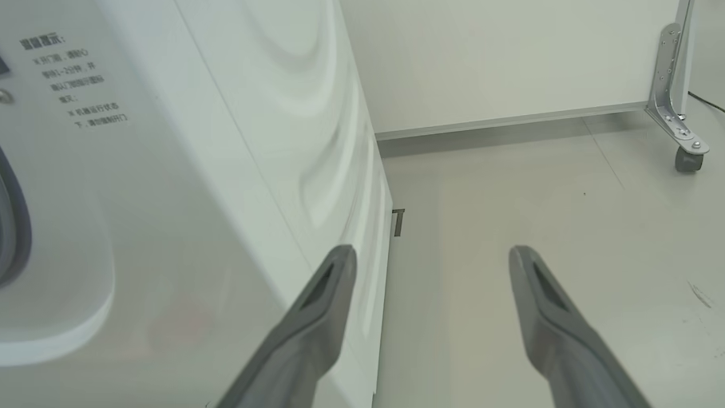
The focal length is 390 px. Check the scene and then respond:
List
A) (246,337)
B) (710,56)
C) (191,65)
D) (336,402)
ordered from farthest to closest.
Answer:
(710,56)
(336,402)
(246,337)
(191,65)

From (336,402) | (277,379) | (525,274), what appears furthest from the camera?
(336,402)

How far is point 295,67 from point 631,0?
66.0 centimetres

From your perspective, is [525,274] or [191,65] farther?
[191,65]

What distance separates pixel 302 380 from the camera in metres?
0.071

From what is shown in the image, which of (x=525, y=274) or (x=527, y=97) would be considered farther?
(x=527, y=97)

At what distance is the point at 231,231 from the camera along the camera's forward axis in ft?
0.834

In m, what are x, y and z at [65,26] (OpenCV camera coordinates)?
(-0.127, -0.076, 0.190)

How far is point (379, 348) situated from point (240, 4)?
1.379 ft

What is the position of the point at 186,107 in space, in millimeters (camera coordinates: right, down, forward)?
(-91, -50, 224)

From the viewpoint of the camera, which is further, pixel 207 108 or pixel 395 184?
pixel 395 184

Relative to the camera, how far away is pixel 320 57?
1.563ft

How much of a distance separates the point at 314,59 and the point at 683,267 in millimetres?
595

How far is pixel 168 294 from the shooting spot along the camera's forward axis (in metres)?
0.297

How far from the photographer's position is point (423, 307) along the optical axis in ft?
1.947

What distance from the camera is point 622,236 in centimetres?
60.2

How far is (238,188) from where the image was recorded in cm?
25.9

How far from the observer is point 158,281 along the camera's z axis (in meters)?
0.288

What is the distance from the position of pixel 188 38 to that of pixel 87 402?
406mm

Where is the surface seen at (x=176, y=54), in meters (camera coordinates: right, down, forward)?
(-0.095, -0.076, 0.224)

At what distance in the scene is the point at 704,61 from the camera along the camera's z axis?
1030 millimetres

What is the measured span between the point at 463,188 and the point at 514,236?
0.183 metres

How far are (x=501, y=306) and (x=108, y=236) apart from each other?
0.488 m
